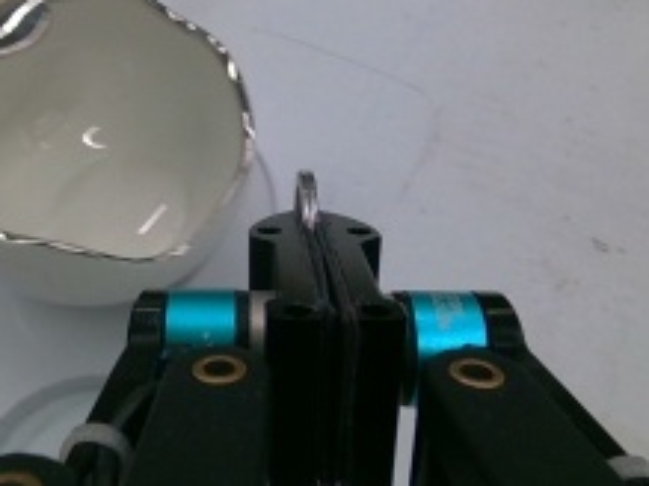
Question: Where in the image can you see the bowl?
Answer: (84, 179)

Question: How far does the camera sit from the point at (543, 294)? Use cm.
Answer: 32.6 cm

